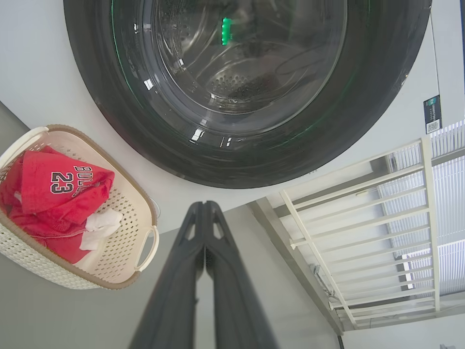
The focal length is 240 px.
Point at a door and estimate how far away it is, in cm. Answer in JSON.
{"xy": [368, 96], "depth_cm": 33.6}
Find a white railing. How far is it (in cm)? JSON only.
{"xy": [359, 203], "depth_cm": 154.4}
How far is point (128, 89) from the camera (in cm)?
39.4
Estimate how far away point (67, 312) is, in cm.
44.8
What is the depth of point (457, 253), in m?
1.66
